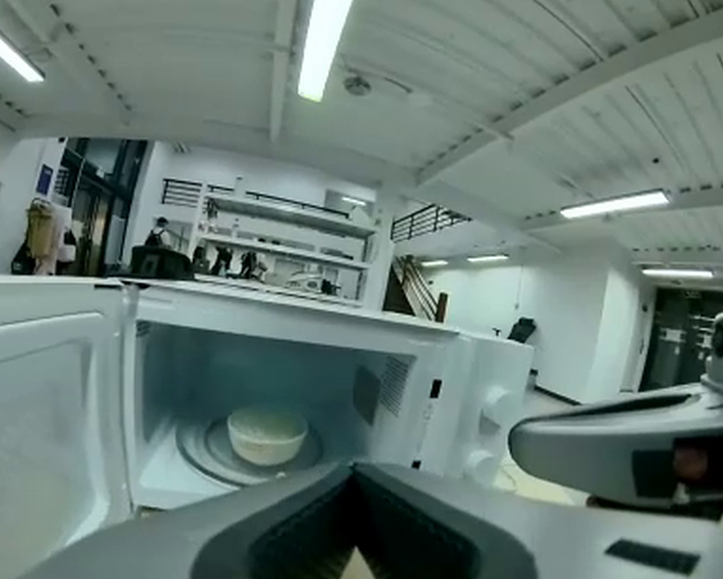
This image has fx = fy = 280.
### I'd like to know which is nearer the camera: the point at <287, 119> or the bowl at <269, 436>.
The bowl at <269, 436>.

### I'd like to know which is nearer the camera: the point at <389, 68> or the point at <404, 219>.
The point at <389, 68>.

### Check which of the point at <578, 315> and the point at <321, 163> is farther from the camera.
The point at <578, 315>.

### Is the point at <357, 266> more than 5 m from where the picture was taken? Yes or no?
No.

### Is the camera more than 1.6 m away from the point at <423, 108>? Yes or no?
Yes.

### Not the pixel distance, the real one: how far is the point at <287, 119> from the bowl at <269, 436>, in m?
3.54 m.

